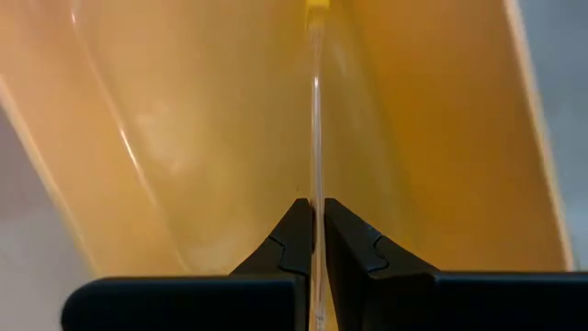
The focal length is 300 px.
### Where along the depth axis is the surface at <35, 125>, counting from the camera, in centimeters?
9.1cm.

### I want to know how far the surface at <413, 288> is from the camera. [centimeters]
4.5cm.

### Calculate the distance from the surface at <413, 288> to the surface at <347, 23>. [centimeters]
13.1cm.

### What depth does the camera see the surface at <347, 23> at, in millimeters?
143mm.

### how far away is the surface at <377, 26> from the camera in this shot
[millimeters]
129mm.

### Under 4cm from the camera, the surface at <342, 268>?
No.

